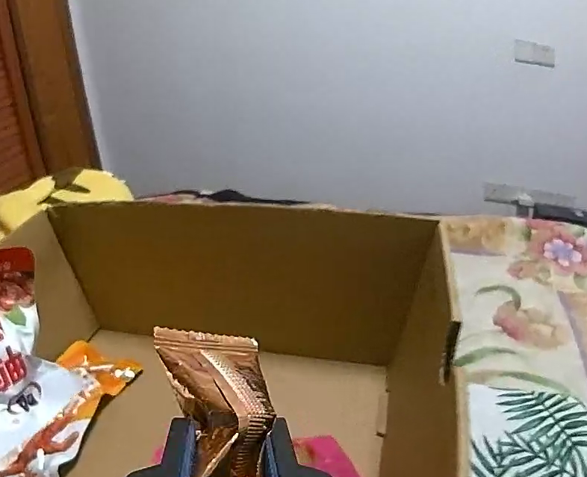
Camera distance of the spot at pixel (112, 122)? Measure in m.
2.08 m.
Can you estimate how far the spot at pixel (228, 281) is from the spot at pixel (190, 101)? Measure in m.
1.80 m.
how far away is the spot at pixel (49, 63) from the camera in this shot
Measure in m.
1.71 m.
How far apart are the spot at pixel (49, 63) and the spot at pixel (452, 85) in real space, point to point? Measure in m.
1.67 m.
